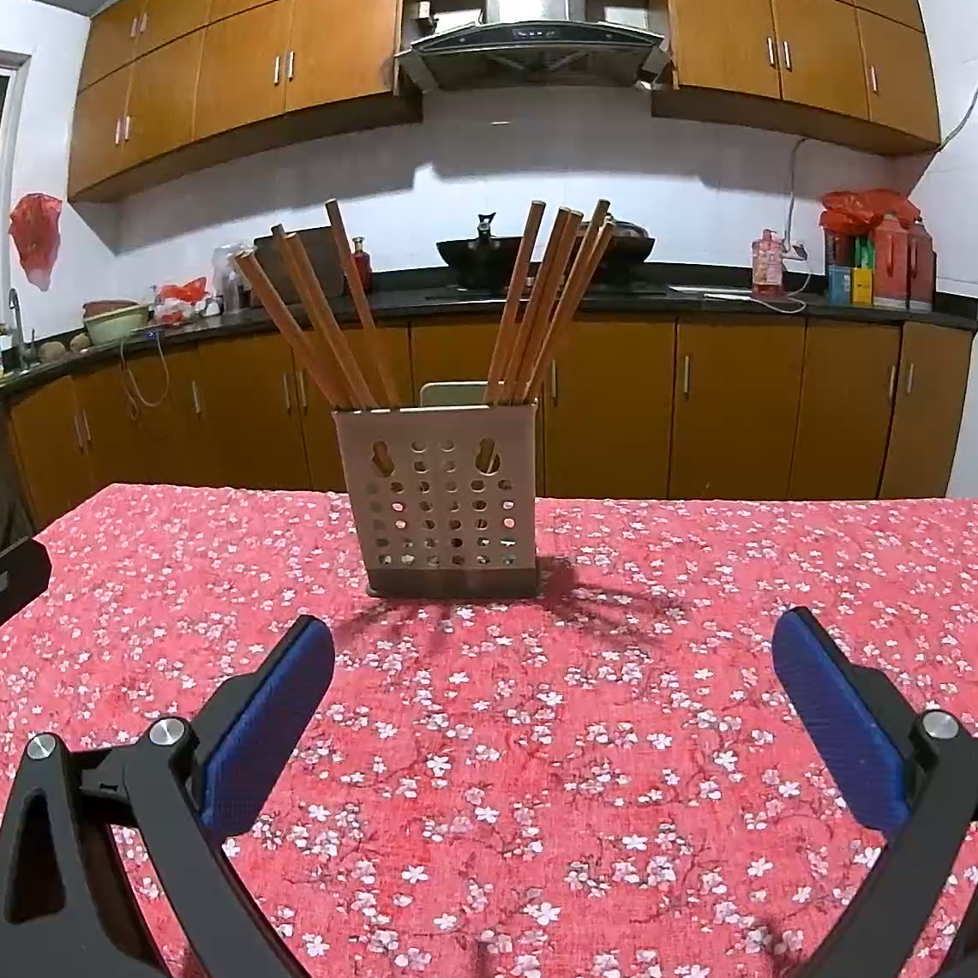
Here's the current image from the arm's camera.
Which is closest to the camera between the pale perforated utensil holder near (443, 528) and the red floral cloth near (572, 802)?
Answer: the red floral cloth
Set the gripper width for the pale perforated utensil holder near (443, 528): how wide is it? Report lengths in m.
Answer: 0.127 m
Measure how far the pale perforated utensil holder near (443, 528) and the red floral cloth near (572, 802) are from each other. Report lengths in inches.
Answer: 7.9 in
